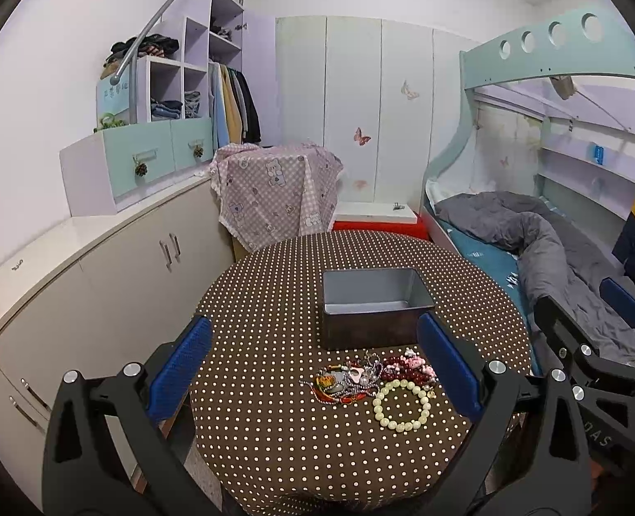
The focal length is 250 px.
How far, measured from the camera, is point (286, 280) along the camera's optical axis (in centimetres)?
45.3

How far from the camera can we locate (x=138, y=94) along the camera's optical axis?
24.89 inches

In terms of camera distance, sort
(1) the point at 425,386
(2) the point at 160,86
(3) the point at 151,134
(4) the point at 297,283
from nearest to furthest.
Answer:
(1) the point at 425,386
(4) the point at 297,283
(3) the point at 151,134
(2) the point at 160,86

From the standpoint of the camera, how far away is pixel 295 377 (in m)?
0.278

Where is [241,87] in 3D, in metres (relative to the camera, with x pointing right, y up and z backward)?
(-0.466, 1.039, -1.263)

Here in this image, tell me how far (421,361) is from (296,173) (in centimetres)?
98.6

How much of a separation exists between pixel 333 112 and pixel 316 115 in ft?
0.400

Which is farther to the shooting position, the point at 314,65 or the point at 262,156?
the point at 314,65

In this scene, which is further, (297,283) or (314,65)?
(314,65)

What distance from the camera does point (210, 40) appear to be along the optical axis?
37.76 inches

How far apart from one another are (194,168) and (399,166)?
1362 millimetres

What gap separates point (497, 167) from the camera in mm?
1555

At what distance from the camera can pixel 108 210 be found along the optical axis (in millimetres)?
641

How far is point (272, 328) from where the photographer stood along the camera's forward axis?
1.152ft

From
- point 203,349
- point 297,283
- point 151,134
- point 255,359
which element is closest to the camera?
point 203,349

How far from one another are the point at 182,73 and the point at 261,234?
89.5 cm

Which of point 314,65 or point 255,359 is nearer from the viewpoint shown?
point 255,359

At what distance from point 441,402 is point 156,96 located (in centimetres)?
141.8

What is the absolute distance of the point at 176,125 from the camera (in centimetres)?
86.2

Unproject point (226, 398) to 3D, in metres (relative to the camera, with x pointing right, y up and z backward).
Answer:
(-0.103, -0.161, -0.245)

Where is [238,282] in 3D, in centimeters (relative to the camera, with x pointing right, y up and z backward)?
(-14.2, -4.5, -44.6)

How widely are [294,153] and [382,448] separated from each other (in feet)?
3.832

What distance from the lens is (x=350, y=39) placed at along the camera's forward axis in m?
1.259
